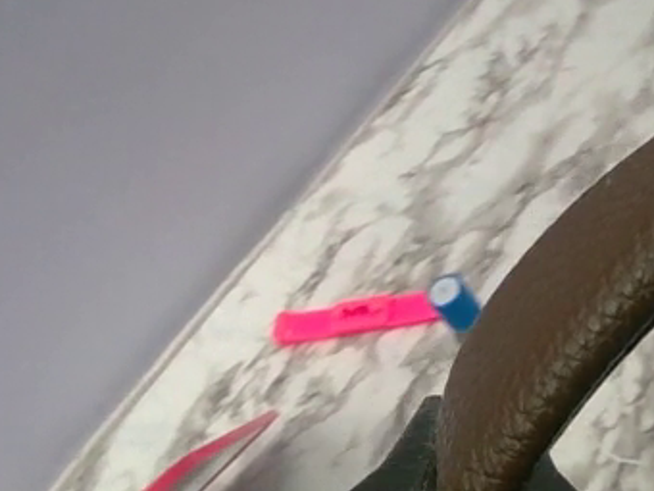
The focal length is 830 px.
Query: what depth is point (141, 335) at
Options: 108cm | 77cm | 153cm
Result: 77cm
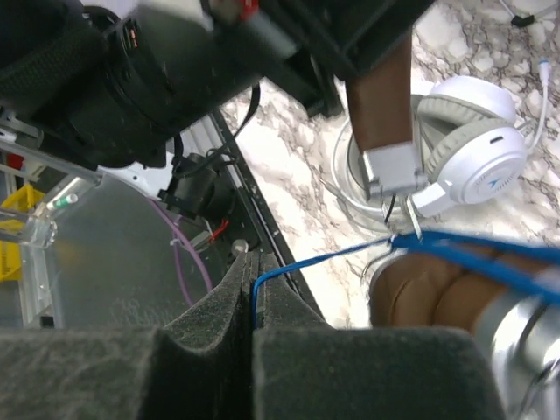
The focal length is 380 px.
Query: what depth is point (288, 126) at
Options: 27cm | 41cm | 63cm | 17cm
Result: 63cm
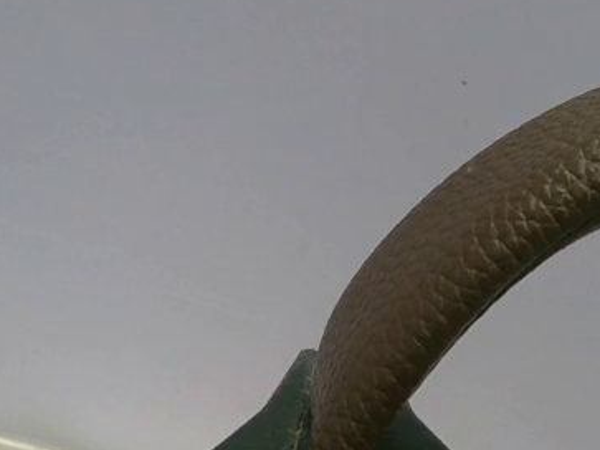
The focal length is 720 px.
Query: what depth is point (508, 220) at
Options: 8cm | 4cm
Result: 8cm
